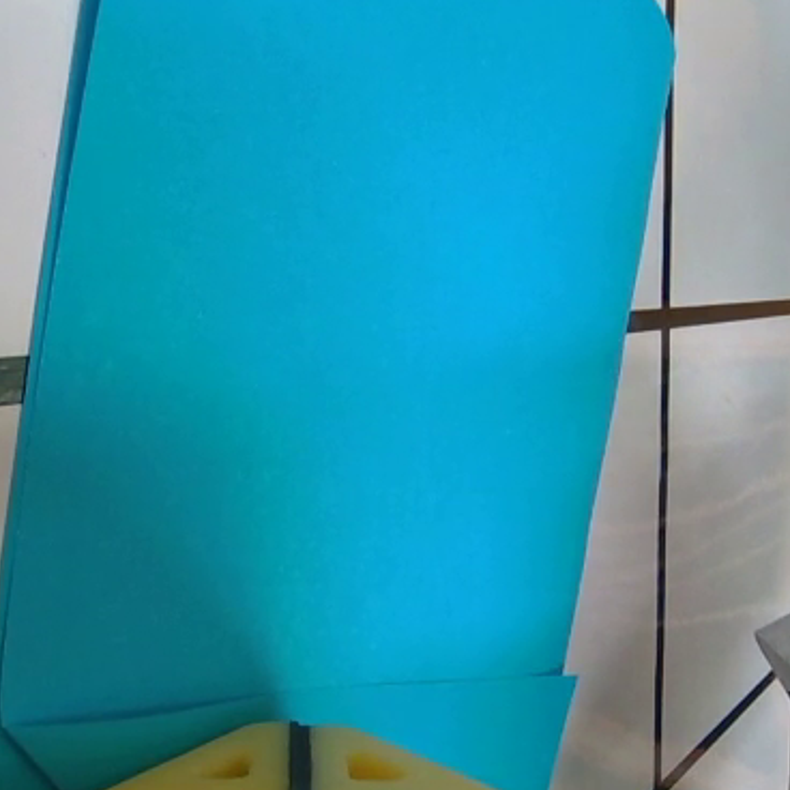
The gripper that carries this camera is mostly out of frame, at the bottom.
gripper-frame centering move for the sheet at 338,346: 0.4 centimeters right, 4.0 centimeters up
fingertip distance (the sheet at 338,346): 4.7 centimeters
